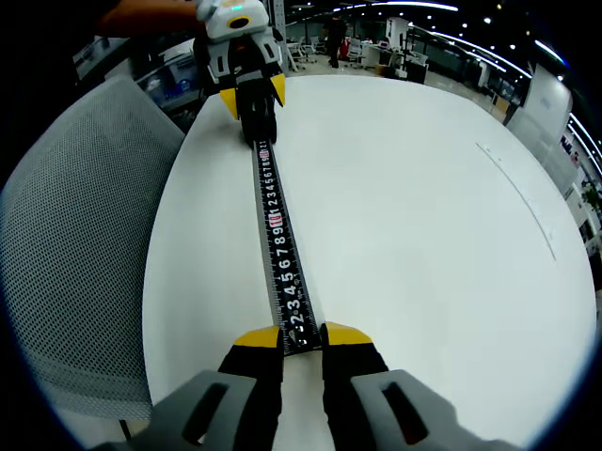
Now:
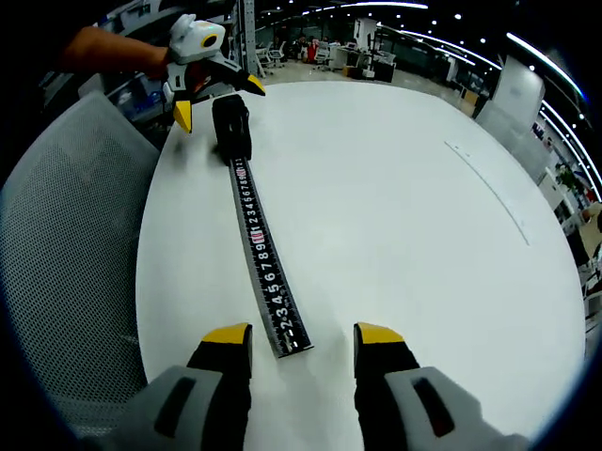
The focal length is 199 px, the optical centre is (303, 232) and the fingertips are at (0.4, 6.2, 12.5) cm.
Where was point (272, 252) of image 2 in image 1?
[289, 236]
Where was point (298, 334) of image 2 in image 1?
[308, 331]
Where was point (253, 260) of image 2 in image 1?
[268, 245]
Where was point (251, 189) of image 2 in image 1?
[273, 169]
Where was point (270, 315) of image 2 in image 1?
[280, 306]
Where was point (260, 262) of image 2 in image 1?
[275, 247]
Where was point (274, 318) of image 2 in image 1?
[284, 311]
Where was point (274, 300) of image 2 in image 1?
[286, 290]
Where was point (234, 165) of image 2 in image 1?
[257, 147]
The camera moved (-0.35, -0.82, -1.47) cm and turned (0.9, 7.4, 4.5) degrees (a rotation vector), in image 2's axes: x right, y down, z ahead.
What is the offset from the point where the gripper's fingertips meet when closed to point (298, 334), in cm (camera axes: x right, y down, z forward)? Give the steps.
Same point in image 1: (308, 331)
Lens distortion: small
With the camera's turn undone = (308, 331) rotated by (-0.9, -7.4, -4.5) degrees = (290, 336)
Shift in x = 290 − 298 = -8 px, too small to triangulate
Depth by eye ≈ 12.6 cm
Right of the camera ≈ -0.4 cm
Down from the camera ≈ 7.1 cm
From the fingertips = (right, down, depth) − fingertips = (-0.4, 7.1, 12.6) − (0.4, 6.2, 12.5) = (-0.8, 0.9, 0.1) cm
If I closed now, would that point be between the fingertips? yes
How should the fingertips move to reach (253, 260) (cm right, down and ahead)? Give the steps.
Same point in image 1: (268, 245)
Lens distortion: too large to triangulate
Depth by eye ≈ 16.0 cm
Right of the camera = (x − centre x) × depth / focal length = (253 − 303) × 16.0 / 199 = -4.0 cm
Down from the camera = (y − centre y) × depth / focal length = (260 − 232) × 16.0 / 199 = 2.3 cm
From the fingertips = (right, down, depth) − fingertips = (-4.0, 2.3, 16.0) − (0.4, 6.2, 12.5) = (-4.4, -3.9, 3.5) cm
If I closed now, would that point be between the fingertips? no
